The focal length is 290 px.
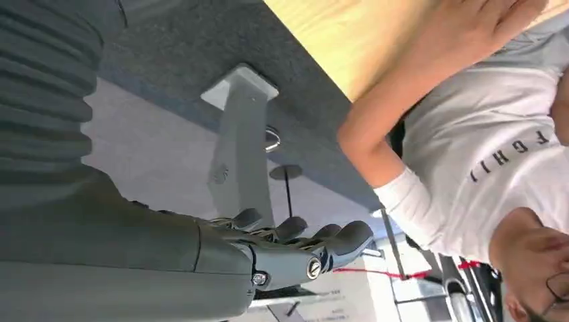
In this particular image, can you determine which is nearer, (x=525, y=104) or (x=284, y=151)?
(x=525, y=104)

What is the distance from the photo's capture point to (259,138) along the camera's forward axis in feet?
4.624

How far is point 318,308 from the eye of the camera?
542.0 centimetres

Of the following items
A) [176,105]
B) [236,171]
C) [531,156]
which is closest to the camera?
[531,156]

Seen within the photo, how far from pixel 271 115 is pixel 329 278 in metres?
4.557

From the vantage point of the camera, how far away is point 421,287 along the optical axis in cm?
529.9

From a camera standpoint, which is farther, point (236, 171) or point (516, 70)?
point (236, 171)

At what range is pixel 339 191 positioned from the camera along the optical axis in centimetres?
323.0

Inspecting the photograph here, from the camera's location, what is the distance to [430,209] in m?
0.675

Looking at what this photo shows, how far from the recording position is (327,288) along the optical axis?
17.975ft

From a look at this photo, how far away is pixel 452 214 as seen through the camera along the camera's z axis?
2.198 feet

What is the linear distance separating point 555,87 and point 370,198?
118.37 inches

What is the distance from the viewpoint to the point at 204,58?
4.506 feet

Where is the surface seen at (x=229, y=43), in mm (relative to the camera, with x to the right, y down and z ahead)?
(-252, -544, 1320)

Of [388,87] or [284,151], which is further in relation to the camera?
[284,151]

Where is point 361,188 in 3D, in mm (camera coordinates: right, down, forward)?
(862, 289, 3257)

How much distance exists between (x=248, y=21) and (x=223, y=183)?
701 mm

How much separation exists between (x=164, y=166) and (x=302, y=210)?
1909mm

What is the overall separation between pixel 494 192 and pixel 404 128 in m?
0.279

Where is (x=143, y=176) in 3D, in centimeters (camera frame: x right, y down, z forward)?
(-115.6, 11.2, 235.8)

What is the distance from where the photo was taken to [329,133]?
2.108 m

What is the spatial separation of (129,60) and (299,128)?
3.583ft

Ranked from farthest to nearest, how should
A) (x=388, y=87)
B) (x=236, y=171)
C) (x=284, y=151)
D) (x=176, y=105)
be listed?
1. (x=284, y=151)
2. (x=176, y=105)
3. (x=236, y=171)
4. (x=388, y=87)
